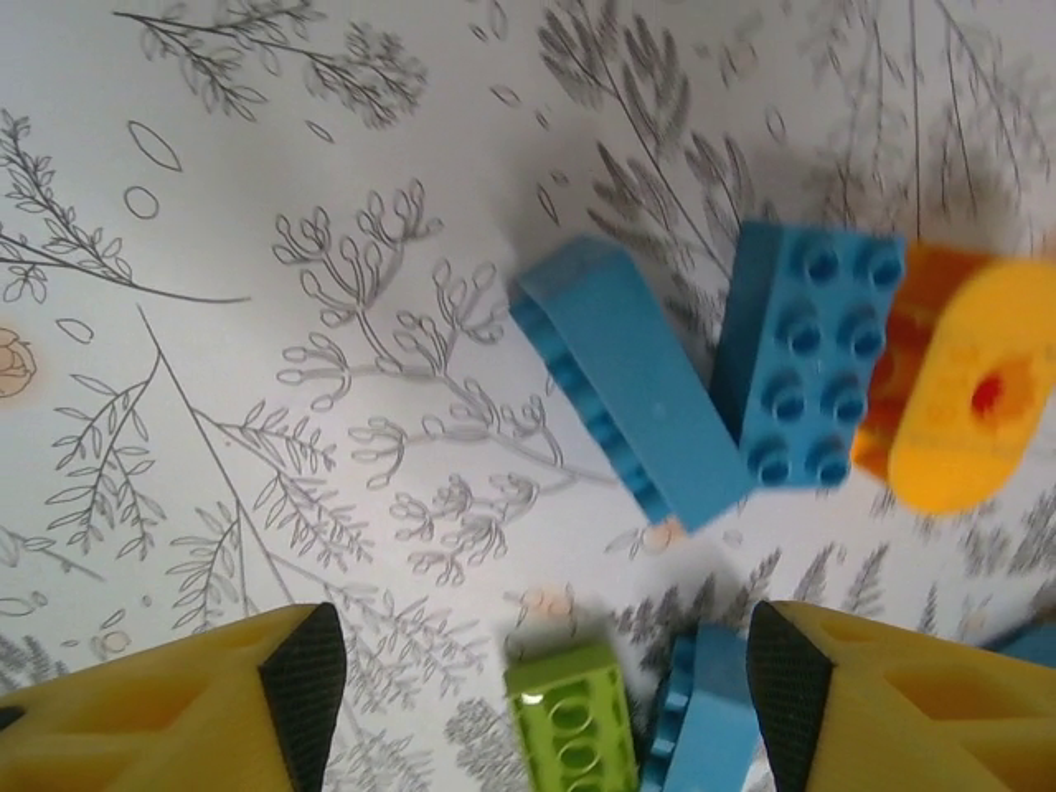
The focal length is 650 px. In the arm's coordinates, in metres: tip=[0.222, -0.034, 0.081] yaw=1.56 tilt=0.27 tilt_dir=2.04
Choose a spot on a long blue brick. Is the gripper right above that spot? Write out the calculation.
Long blue brick: pixel (629, 403)
Going straight down, the gripper lands at: (475, 446)
Gap right in the image ≈ 0.028 m
Gap up in the image ≈ 0.019 m
Image right, in the arm's axes = (cos(yaw), sin(yaw)) = (cos(1.56), sin(1.56)) = (0.011, 1.000)
Image up, in the arm's axes = (-sin(yaw), cos(yaw)) = (-1.000, 0.011)
Move = gap right × image right + gap up × image up = 0.028 × (0.011, 1.000) + 0.019 × (-1.000, 0.011) = (-0.019, 0.028) m
Goal = tip + move = (0.222, -0.034) + (-0.019, 0.028) = (0.203, -0.006) m
Length of the move = √((-0.019)² + 0.028²) = 0.034 m
Lined up (within 0.02 m)? 0.034 ≥ 0.02, so no
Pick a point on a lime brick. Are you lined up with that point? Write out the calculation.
Lime brick: pixel (570, 725)
Going straight down, the gripper lands at: (475, 446)
Gap right in the image ≈ 0.021 m
Gap up in the image ≈ -0.083 m
Image right, in the arm's axes = (cos(yaw), sin(yaw)) = (cos(1.56), sin(1.56)) = (0.011, 1.000)
Image up, in the arm's axes = (-sin(yaw), cos(yaw)) = (-1.000, 0.011)
Move = gap right × image right + gap up × image up = 0.021 × (0.011, 1.000) + (-0.083) × (-1.000, 0.011) = (0.083, 0.020) m
Goal = tip + move = (0.222, -0.034) + (0.083, 0.020) = (0.305, -0.014) m
Length of the move = √(0.083² + 0.020²) = 0.085 m
Lined up (within 0.02 m)? 0.085 ≥ 0.02, so no
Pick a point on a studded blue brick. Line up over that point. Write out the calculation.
Studded blue brick: pixel (817, 355)
Going straight down, the gripper lands at: (475, 446)
Gap right in the image ≈ 0.077 m
Gap up in the image ≈ 0.023 m
Image right, in the arm's axes = (cos(yaw), sin(yaw)) = (cos(1.56), sin(1.56)) = (0.011, 1.000)
Image up, in the arm's axes = (-sin(yaw), cos(yaw)) = (-1.000, 0.011)
Move = gap right × image right + gap up × image up = 0.077 × (0.011, 1.000) + 0.023 × (-1.000, 0.011) = (-0.022, 0.077) m
Goal = tip + move = (0.222, -0.034) + (-0.022, 0.077) = (0.200, 0.043) m
Length of the move = √((-0.022)² + 0.077²) = 0.080 m
Lined up to begin with (within 0.02 m)? 0.080 ≥ 0.02, so no
